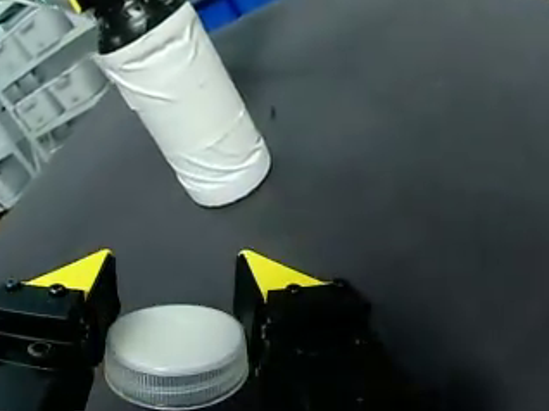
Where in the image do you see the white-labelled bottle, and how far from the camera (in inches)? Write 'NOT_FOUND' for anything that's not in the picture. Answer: (189, 111), 7.6 in
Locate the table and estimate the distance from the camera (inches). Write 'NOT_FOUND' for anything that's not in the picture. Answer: (448, 118), 8.1 in
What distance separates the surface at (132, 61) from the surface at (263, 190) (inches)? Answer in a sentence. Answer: My estimate is 4.5 in.
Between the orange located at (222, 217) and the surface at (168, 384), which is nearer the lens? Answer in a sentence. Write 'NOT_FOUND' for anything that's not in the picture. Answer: NOT_FOUND
